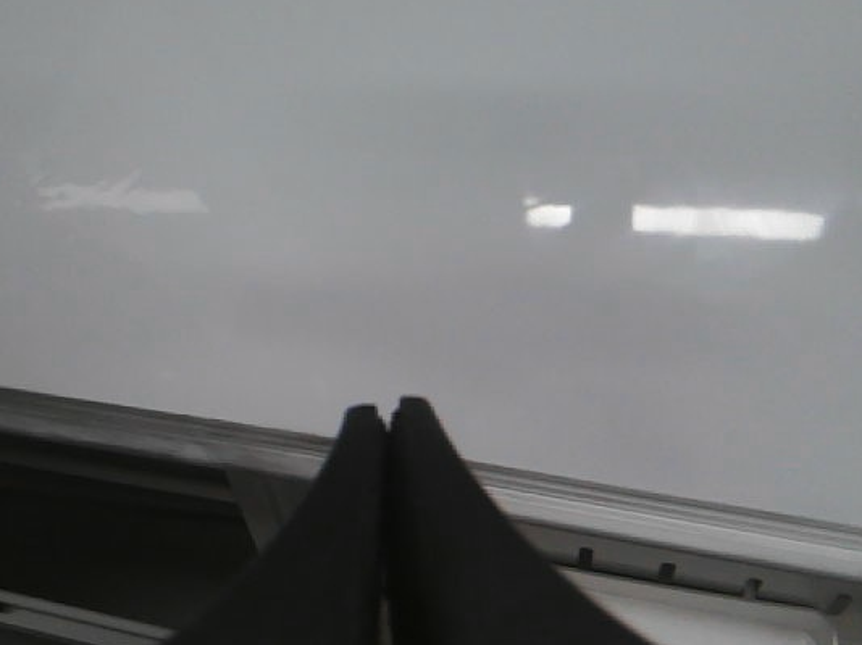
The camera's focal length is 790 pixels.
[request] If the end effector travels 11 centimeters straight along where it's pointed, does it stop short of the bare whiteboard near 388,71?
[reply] yes
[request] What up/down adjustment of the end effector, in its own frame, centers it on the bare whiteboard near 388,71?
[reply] up by 2.9 centimeters
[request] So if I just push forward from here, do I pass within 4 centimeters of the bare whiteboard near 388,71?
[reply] yes
